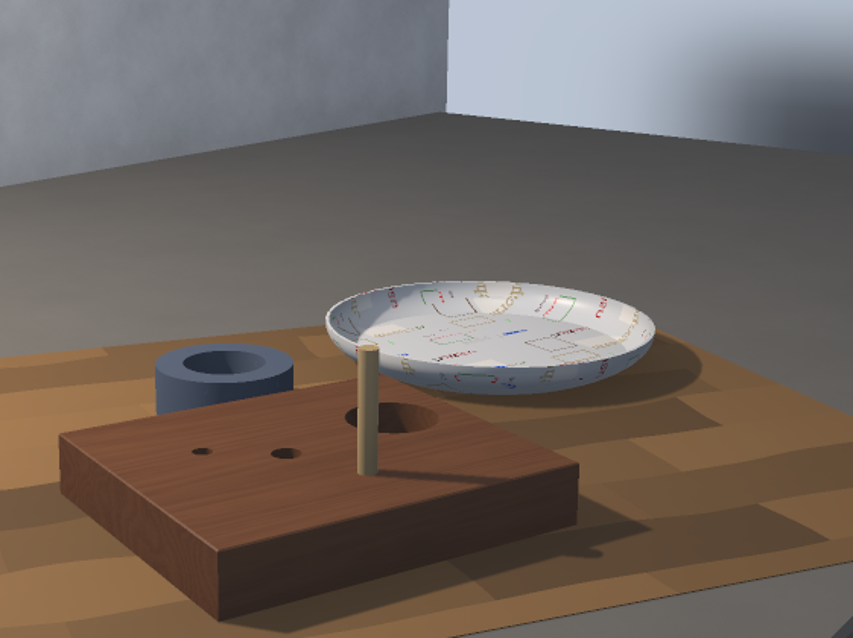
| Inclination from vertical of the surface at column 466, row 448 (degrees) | 90° |
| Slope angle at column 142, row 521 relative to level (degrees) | 90° |
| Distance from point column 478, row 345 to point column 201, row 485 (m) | 0.234 m |
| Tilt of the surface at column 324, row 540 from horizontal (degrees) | 90° |
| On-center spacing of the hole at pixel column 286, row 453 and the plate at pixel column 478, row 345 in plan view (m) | 0.196 m |
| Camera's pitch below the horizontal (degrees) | 15° |
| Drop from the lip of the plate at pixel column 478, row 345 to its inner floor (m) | 0.013 m |
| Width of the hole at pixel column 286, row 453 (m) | 0.010 m |
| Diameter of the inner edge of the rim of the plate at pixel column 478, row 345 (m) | 0.139 m |
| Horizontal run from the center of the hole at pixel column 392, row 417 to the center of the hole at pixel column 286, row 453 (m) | 0.050 m |
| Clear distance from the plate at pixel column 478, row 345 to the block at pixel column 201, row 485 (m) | 0.033 m |
